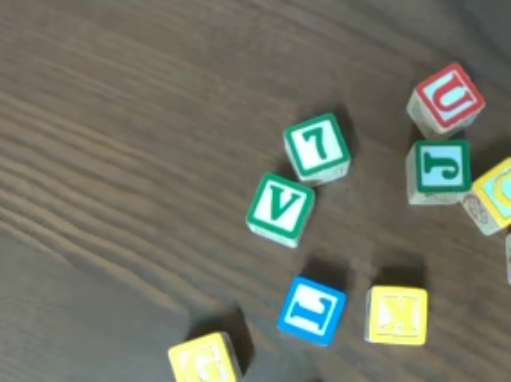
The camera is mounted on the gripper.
width across the pale-yellow-topped cube near 397,302 (centimeters) ... 3.2
viewer distance to the pale-yellow-topped cube near 397,302 (centimeters) ... 31.3
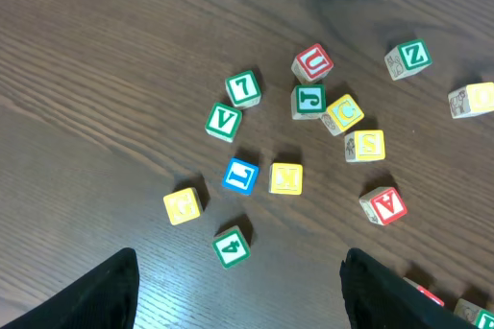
width across the pale yellow cube near 364,141 (centimeters) ... 3.7
viewer distance to the pale yellow cube near 364,141 (centimeters) ... 31.6
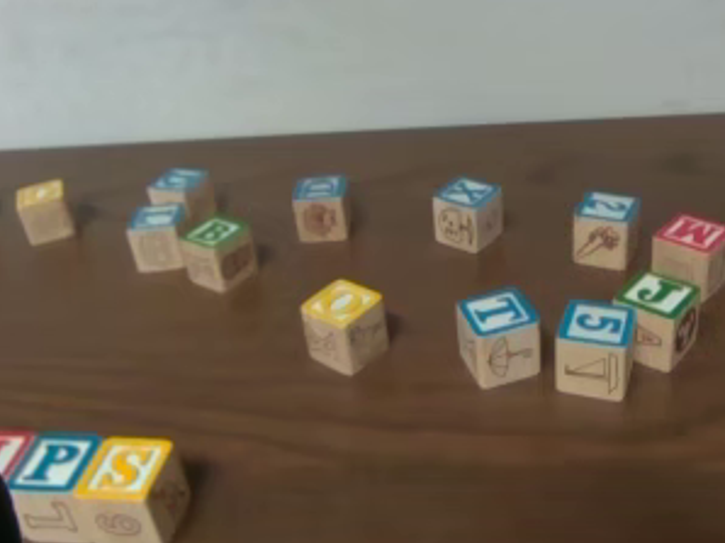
width across the cube near 594,334 (centimeters) ... 3.1
viewer distance to the cube near 594,334 (centimeters) ... 33.8
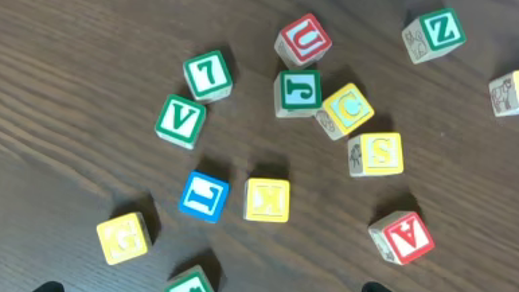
viewer distance to the pale yellow cube near 375,159 (centimeters) ... 32.1
